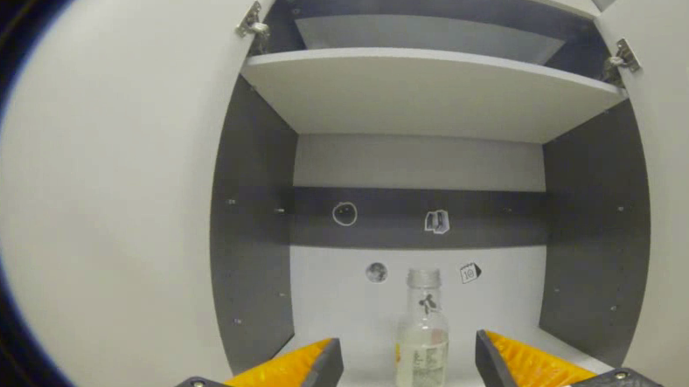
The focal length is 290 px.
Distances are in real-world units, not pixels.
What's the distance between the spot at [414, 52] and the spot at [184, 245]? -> 31.1cm
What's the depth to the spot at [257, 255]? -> 38.6cm
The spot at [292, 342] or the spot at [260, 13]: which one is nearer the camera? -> The spot at [260, 13]
